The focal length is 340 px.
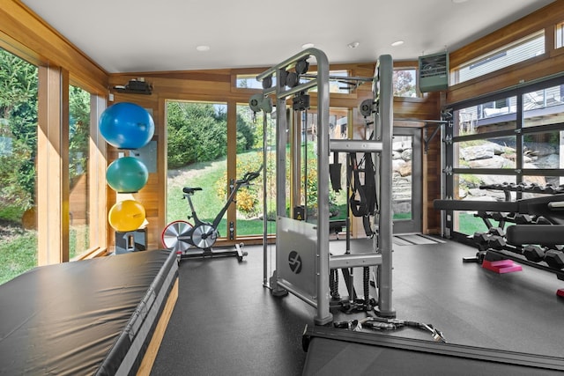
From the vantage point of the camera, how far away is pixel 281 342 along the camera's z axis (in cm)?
227

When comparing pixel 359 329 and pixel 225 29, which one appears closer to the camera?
pixel 359 329

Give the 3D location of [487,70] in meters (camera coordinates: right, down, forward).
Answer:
(2.99, -1.71, 4.92)

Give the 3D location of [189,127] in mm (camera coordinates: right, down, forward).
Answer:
(-1388, -917, 5109)

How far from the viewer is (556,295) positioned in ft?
9.92

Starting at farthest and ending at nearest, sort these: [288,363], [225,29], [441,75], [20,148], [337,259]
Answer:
1. [441,75]
2. [225,29]
3. [20,148]
4. [337,259]
5. [288,363]

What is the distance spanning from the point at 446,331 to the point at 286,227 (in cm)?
147

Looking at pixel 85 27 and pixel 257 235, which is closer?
pixel 85 27

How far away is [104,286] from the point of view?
2.08 m

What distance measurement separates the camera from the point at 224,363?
2.01 metres

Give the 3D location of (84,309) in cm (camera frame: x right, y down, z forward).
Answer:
(-101, 62, 173)

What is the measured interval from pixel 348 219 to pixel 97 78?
145 inches

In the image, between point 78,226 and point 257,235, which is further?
point 257,235

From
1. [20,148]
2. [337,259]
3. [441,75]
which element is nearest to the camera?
[337,259]

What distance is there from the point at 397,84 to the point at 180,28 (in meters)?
3.90

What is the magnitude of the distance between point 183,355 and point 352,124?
4.54 metres

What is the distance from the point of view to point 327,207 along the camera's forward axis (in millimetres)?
2525

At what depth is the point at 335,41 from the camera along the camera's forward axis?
4.47 meters

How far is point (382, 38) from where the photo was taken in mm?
4559

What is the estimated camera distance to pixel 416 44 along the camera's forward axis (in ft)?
16.2

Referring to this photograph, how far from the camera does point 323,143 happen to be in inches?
97.6

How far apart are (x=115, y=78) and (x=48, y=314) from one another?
400 cm

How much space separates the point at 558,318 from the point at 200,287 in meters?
3.02
